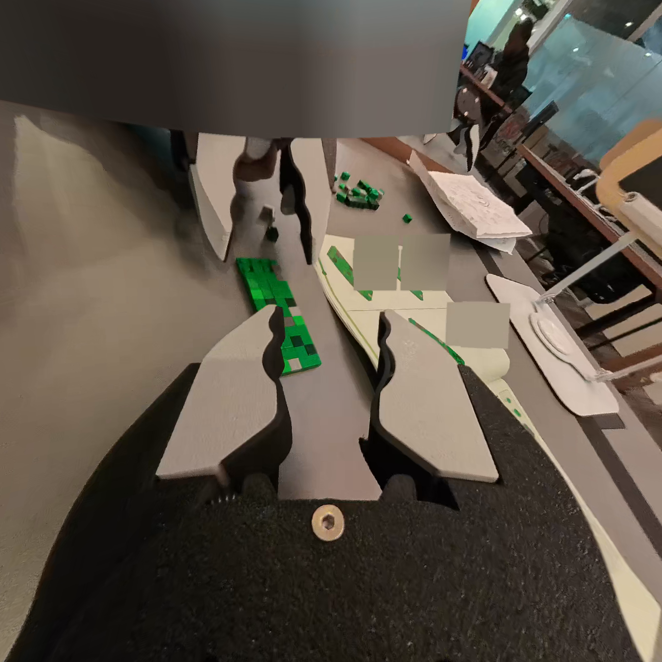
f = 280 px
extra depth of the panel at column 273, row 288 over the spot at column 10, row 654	17 centimetres
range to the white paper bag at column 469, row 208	44 centimetres
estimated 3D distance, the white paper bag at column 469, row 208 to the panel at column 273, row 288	39 centimetres
